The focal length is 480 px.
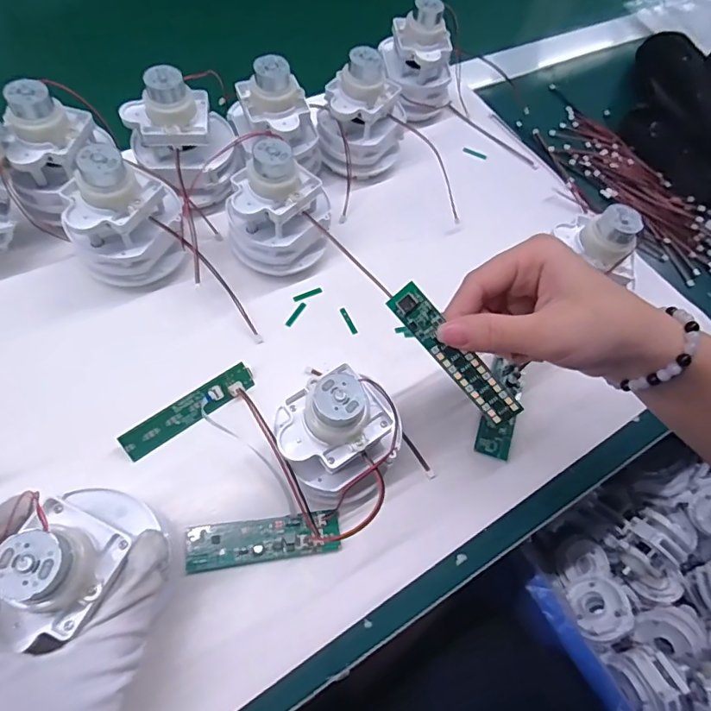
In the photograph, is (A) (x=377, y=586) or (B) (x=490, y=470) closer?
(A) (x=377, y=586)

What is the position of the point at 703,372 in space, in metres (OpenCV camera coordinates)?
(0.162, 0.008, 0.225)

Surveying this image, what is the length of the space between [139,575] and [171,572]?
5.5 cm

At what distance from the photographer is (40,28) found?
161.5 cm

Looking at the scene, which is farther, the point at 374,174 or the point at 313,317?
the point at 374,174

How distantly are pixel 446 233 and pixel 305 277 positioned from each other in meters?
0.123

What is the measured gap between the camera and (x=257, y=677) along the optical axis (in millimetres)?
242

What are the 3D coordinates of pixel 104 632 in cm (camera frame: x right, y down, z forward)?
(-10.2, 11.2, 19.6)

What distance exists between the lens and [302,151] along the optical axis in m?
0.363

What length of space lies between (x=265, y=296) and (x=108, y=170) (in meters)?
0.121

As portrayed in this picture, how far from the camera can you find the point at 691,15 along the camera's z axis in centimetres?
56.6

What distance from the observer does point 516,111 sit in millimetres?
458

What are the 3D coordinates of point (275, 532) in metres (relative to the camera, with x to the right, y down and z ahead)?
(-0.044, 0.098, 0.268)

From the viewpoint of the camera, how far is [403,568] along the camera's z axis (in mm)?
274

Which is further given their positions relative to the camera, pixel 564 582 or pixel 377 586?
pixel 564 582

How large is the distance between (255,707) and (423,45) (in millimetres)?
464

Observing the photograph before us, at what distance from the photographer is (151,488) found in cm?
27.4

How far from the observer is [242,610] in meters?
0.252

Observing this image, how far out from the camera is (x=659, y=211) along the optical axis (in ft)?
1.390

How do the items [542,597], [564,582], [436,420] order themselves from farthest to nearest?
[564,582] → [542,597] → [436,420]

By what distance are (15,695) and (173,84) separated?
12.70 inches

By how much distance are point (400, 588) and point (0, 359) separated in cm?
27.5

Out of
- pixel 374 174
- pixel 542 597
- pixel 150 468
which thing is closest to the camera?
pixel 150 468
